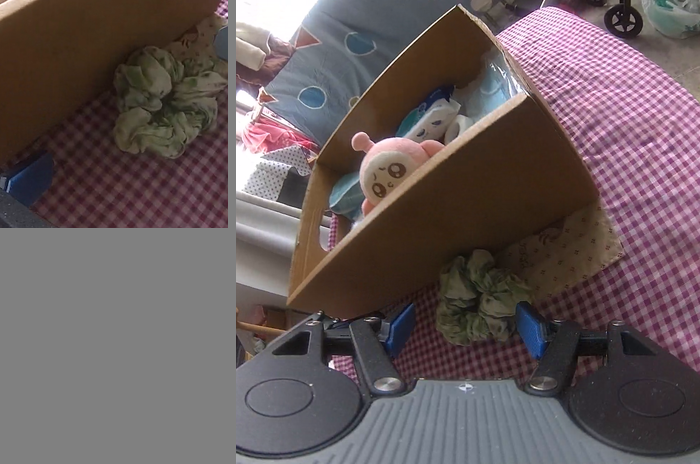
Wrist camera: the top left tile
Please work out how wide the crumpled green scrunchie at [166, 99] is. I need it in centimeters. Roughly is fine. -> 7
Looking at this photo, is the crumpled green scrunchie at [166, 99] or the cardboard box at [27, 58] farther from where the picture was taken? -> crumpled green scrunchie
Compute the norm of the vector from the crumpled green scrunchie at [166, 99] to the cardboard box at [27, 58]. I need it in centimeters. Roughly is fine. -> 10
